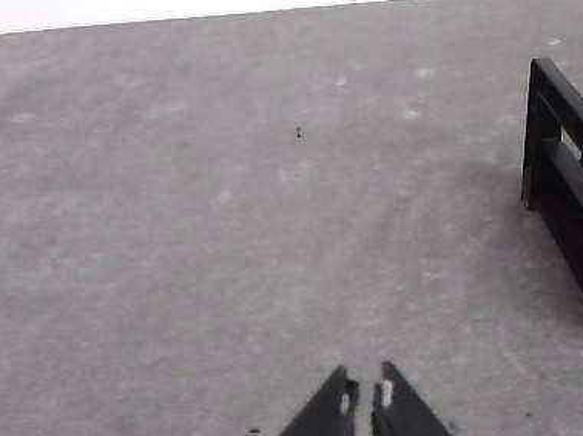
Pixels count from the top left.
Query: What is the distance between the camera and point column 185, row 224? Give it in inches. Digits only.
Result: 15.5
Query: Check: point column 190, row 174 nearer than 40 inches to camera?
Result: yes
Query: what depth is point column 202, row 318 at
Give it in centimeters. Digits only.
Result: 32.4
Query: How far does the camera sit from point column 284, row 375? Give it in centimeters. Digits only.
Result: 28.7
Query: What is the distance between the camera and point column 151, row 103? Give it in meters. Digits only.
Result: 0.544
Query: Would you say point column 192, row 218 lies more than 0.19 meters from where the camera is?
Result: yes
